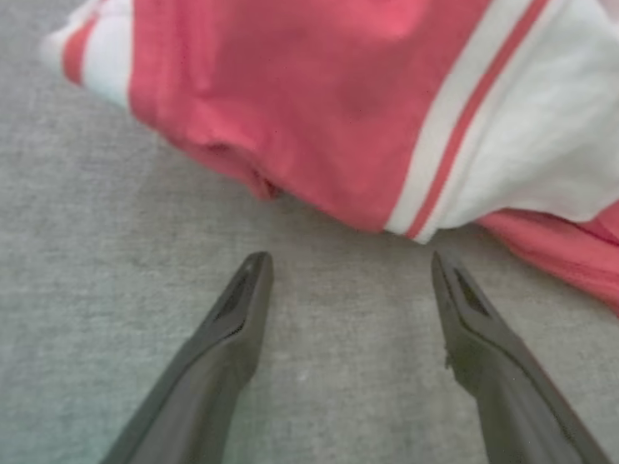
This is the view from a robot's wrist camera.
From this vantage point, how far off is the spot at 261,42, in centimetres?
Roughly 8.1 cm
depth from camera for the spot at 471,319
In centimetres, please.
Roughly 8.1 cm
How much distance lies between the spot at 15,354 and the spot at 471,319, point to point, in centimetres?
Roughly 9.2 cm
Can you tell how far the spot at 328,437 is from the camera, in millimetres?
Roughly 95 mm
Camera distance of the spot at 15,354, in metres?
Roughly 0.085 m
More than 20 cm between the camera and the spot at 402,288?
No
